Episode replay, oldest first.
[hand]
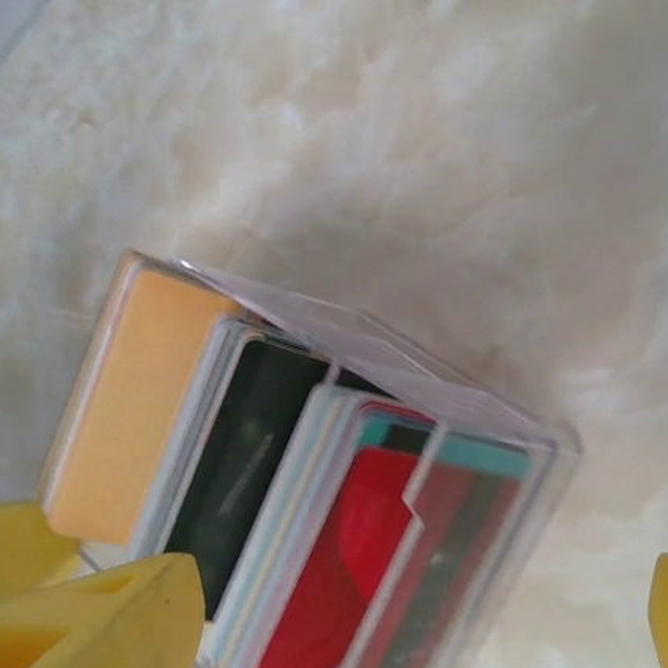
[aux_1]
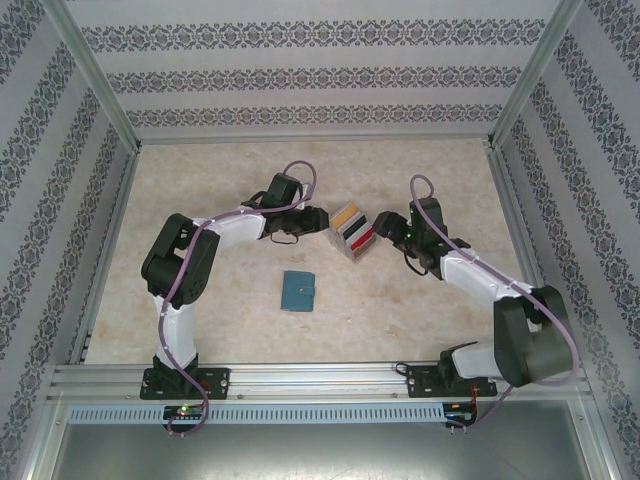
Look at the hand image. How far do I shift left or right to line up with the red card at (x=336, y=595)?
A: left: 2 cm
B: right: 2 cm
A: left: 2 cm
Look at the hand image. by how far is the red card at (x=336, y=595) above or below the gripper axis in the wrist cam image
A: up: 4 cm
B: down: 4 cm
B: down: 4 cm
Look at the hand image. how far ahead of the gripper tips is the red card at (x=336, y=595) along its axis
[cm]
4 cm.
